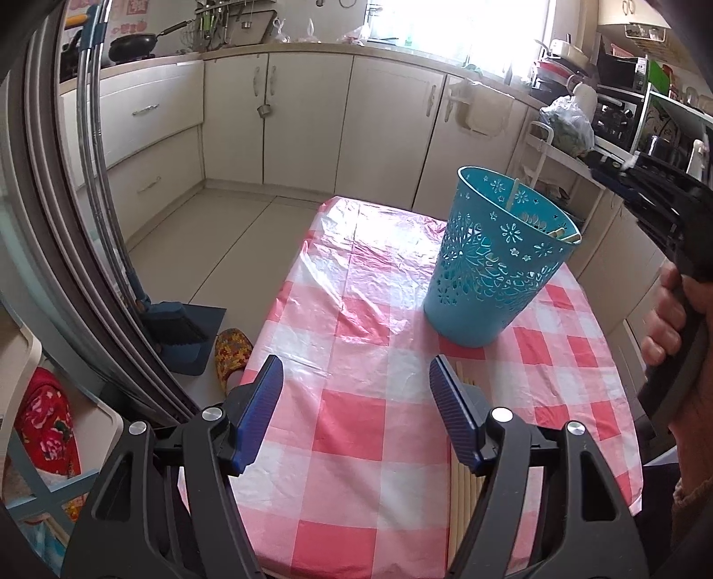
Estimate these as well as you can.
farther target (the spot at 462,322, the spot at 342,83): spot at 342,83
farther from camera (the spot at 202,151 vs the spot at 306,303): spot at 202,151
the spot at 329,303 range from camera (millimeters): 288
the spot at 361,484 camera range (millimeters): 164
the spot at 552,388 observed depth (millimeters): 241
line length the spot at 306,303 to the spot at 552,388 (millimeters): 299
